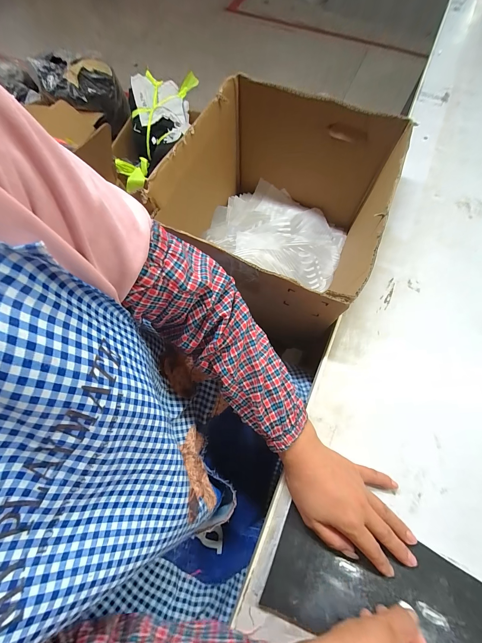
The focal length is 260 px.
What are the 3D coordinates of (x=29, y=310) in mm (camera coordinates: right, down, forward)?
(-116, -6, 141)

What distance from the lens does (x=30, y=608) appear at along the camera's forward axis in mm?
153

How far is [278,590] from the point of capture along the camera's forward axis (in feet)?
0.933

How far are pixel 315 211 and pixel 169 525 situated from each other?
0.717 metres

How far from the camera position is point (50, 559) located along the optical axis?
17.0 cm

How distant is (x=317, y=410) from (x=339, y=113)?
0.549 m

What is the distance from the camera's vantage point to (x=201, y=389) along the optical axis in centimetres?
39.0

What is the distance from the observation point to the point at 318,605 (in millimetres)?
280

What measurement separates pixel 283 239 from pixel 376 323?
341 millimetres

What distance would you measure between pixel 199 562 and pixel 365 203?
75.7 centimetres

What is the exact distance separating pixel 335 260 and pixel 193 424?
0.515 meters

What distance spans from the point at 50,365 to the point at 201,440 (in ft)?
0.929

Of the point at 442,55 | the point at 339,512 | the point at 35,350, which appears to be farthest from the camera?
the point at 442,55

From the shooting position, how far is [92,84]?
1319 mm

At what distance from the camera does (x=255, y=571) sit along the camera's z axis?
301 mm

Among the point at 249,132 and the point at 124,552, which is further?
the point at 249,132

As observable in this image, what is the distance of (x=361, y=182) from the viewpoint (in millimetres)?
592

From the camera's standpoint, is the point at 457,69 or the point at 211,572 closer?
the point at 211,572

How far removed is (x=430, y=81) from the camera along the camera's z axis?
0.661 m

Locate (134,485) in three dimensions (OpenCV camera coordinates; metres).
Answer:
(-0.091, 0.140, 0.220)

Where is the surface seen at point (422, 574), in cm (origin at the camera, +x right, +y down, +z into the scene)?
(20.5, 28.6, 29.1)

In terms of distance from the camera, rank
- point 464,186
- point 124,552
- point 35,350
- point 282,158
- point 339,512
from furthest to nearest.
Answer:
point 282,158
point 464,186
point 339,512
point 124,552
point 35,350

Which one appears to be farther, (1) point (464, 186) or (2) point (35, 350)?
(1) point (464, 186)
